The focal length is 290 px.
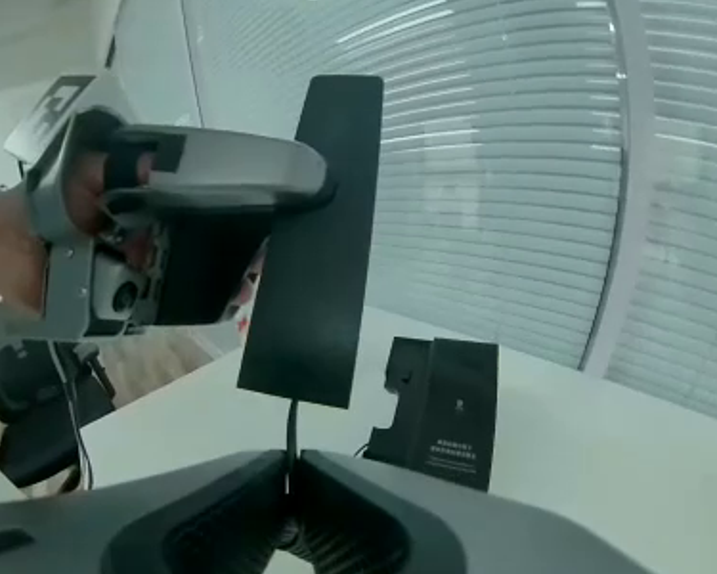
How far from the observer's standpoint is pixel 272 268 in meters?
0.125

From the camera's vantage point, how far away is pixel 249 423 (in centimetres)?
37.5

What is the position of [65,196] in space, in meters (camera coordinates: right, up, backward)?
(-0.125, 0.044, -0.086)

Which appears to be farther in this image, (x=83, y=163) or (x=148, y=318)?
(x=148, y=318)

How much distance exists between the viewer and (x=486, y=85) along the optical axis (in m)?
0.373

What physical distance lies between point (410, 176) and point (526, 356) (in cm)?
35.2

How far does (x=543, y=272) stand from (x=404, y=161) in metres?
0.290

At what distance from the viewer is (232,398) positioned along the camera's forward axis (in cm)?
41.9

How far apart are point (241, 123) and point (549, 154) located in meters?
0.733

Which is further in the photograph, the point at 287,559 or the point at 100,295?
the point at 287,559

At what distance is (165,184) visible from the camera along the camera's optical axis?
10.2 centimetres

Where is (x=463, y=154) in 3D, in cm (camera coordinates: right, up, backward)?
(16.7, 20.6, -43.6)

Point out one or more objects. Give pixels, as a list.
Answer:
- white table (647, 462)
- thin black cord (291, 429)

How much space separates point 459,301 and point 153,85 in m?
1.495

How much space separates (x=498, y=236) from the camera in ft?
1.476

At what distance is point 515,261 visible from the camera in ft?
1.459

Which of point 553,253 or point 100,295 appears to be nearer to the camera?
point 100,295

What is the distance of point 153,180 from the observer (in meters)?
0.101
